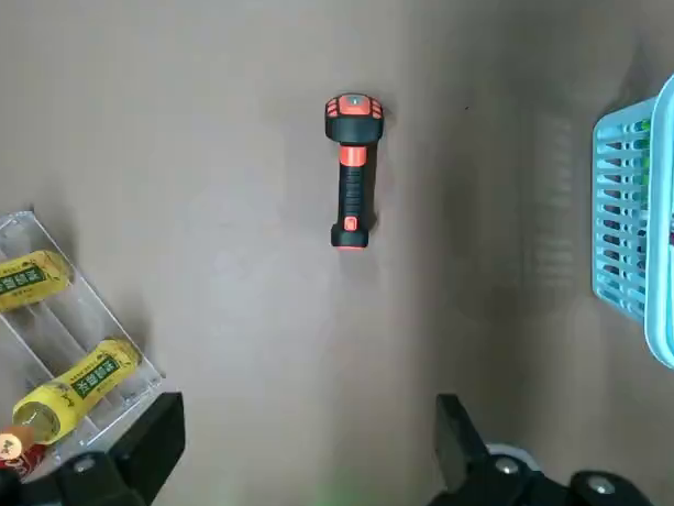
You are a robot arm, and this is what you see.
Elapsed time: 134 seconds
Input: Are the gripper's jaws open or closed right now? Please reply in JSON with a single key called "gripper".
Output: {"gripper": "open"}
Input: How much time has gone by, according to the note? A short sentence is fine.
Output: The elapsed time is 134 seconds.
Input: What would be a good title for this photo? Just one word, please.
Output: Workspace
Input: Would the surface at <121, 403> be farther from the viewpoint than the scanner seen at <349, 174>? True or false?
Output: true
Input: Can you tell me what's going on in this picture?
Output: A black and red handheld device lies on a plain grey surface, with a clear tray of yellow bottles on the left, a light blue basket on the right and black gripper parts at the bottom edge.
